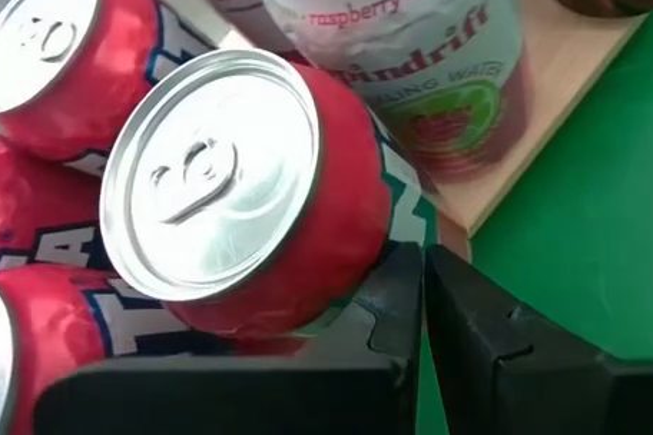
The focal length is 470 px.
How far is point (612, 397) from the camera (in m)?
0.04
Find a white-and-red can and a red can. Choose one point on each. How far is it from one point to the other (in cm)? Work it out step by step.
White-and-red can: at (262, 193), depth ≈ 8.7 cm
Red can: at (7, 206), depth ≈ 13.4 cm
Gap in the image plane ≈ 8.7 cm
Depth gap = 13.4 - 8.7 = 4.7 cm
Distance = √(gap in the image plane² + depth gap²) = √(8.7² + 4.7²) = 9.9 cm
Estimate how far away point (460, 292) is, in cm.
7.8
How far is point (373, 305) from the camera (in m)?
0.07
